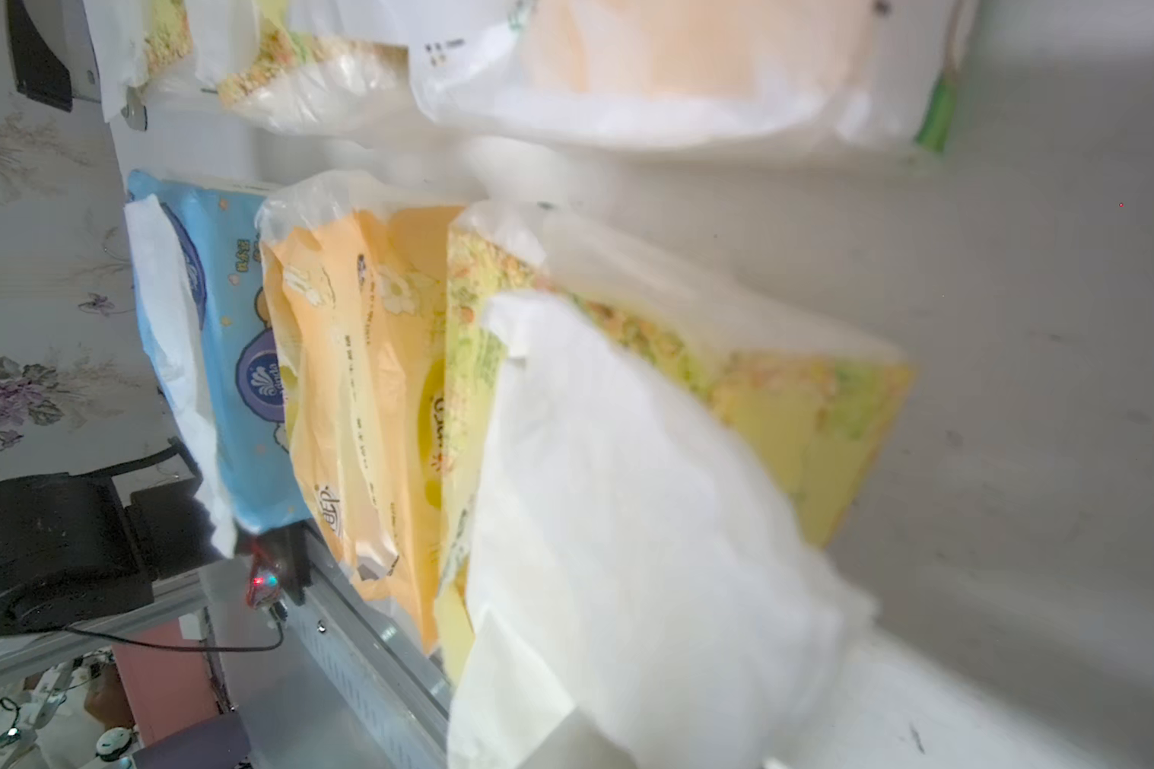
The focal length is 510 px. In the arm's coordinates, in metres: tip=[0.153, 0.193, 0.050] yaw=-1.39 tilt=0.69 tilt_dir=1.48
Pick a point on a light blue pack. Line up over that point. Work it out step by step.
Light blue pack: pixel (211, 217)
Where the gripper would land: (760, 608)
Gap right in the picture ≈ -0.199 m
Gap up in the picture ≈ 0.091 m
Picture right, in the arm's axes = (cos(yaw), sin(yaw)) = (cos(-1.39), sin(-1.39)) = (0.180, -0.984)
Picture up, in the arm's axes = (-sin(yaw), cos(yaw)) = (0.984, 0.180)
Move = gap right × picture right + gap up × picture up = -0.199 × (0.180, -0.984) + 0.091 × (0.984, 0.180) = (0.054, 0.212) m
New position = tip + move = (0.153, 0.193) + (0.054, 0.212) = (0.207, 0.405) m
Distance to move = √(0.054² + 0.212²) = 0.219 m
Lined up already (within 0.02 m)? 0.219 ≥ 0.02, so no
